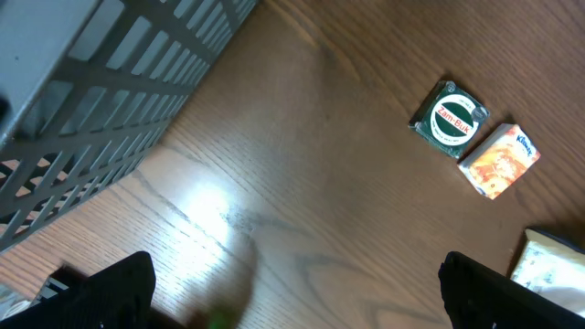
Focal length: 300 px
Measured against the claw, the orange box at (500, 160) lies right.
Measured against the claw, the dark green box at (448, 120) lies right.
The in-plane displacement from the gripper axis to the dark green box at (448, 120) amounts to 17.0 centimeters to the right and 2.7 centimeters down.
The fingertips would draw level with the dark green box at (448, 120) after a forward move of 24.6 centimeters.
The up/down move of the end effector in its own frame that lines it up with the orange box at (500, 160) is 6.8 centimeters down.
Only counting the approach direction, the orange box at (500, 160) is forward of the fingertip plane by 22.9 centimeters.
